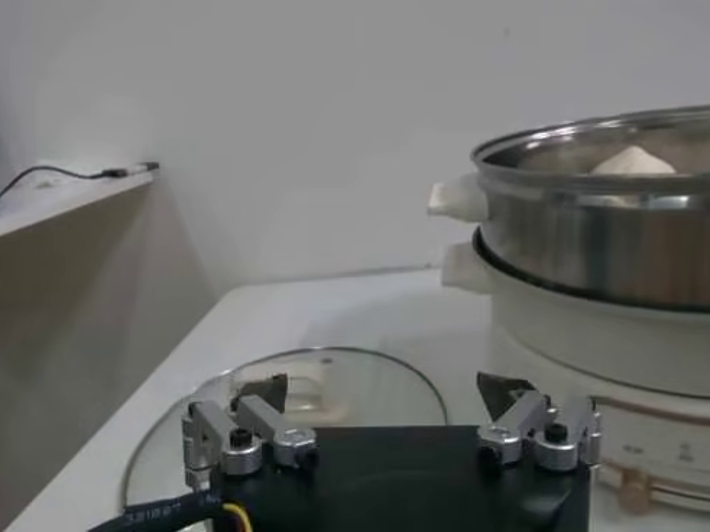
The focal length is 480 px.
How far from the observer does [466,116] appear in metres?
0.665

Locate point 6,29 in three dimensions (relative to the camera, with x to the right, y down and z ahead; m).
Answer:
(-0.523, -0.354, 0.713)

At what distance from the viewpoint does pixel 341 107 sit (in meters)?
0.685

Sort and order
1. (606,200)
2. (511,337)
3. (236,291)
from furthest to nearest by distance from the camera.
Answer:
(236,291), (511,337), (606,200)

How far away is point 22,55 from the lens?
2.369ft

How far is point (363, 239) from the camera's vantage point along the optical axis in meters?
0.749

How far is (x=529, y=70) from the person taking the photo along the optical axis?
631 mm

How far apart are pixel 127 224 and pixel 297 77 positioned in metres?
0.375

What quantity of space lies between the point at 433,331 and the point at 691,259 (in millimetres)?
347

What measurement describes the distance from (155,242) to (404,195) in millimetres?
421

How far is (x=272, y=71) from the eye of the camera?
0.680m

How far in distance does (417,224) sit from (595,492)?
47.0cm

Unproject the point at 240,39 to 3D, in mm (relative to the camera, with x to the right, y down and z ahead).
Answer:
(-161, -318, 670)

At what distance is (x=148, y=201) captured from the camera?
773 mm

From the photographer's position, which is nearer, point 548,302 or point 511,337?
point 548,302

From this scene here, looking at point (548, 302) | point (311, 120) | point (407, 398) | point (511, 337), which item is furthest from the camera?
point (311, 120)

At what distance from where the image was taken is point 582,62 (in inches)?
24.34

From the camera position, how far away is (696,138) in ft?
1.409

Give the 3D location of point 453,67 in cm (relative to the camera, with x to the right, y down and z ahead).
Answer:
(13.3, -26.9, 64.4)

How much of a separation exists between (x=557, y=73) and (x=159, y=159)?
59.5 centimetres

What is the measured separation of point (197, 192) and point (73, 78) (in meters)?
0.248

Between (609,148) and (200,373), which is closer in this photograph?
(609,148)

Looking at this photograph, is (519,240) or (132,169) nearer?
(519,240)
